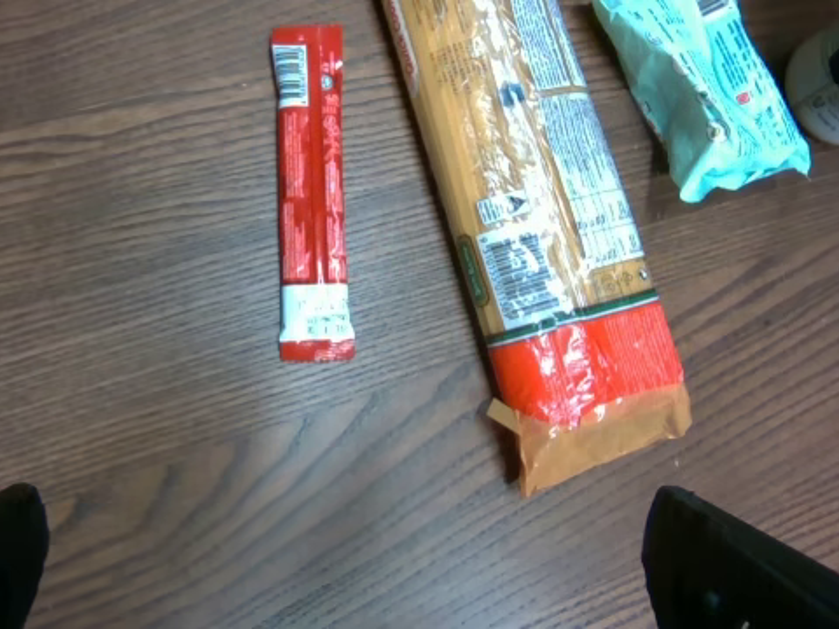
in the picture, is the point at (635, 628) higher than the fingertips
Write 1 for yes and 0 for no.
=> 0
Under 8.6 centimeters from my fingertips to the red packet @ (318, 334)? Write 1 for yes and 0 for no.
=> 0
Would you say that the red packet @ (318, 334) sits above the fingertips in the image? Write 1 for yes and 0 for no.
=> 1
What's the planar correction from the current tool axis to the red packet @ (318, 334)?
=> 0.8 centimeters left, 4.5 centimeters down
